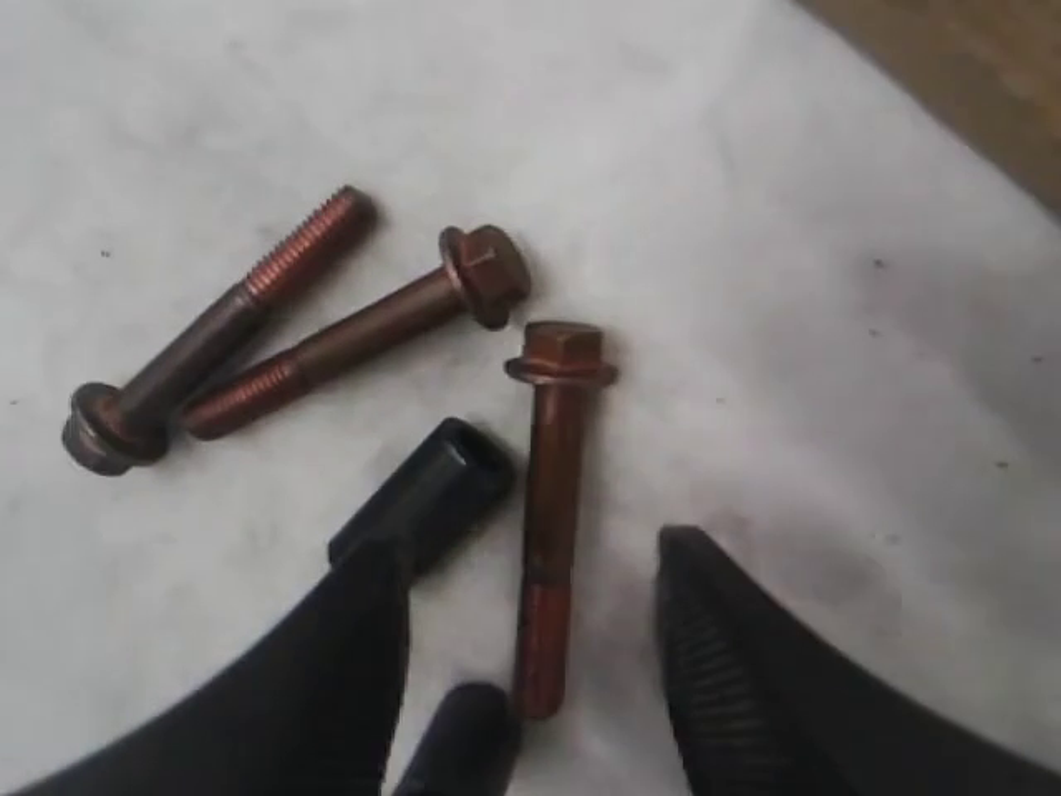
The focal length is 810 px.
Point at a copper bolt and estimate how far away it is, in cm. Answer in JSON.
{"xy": [116, 427], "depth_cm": 16.3}
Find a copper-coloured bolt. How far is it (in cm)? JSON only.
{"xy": [561, 360], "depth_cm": 14.7}
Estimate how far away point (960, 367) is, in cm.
14.7
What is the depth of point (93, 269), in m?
0.176
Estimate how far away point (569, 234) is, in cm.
15.8
